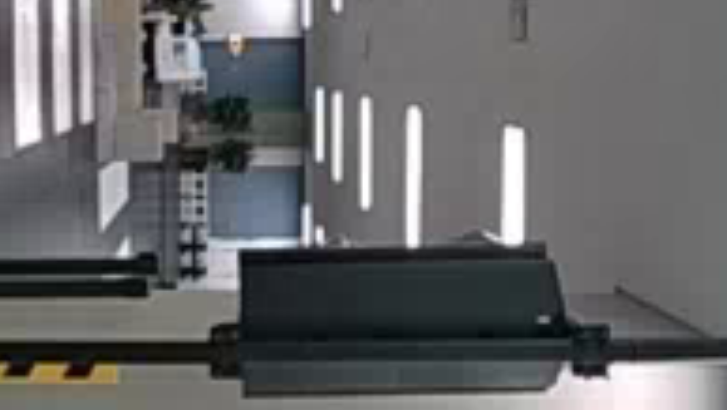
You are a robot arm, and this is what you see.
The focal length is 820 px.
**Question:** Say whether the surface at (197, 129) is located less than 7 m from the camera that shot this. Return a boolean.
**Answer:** false

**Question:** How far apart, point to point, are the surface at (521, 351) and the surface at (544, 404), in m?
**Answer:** 0.94

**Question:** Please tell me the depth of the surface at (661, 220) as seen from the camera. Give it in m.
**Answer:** 3.25

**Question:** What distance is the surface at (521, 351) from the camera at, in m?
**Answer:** 1.86

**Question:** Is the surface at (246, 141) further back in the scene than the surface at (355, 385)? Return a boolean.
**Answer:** true

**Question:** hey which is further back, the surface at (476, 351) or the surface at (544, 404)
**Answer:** surface at (544, 404)

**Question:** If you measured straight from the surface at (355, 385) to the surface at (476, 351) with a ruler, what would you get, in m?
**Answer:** 0.29

